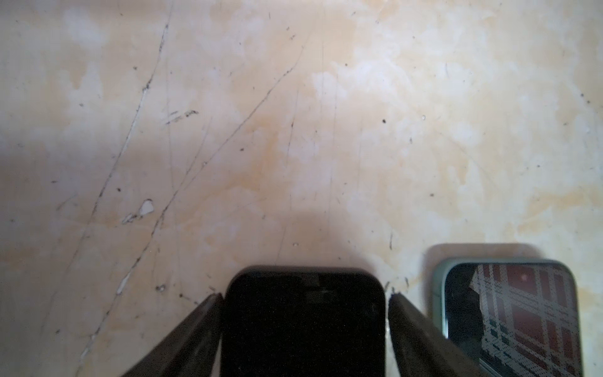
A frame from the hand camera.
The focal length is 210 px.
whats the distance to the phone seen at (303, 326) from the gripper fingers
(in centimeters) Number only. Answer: 0.7
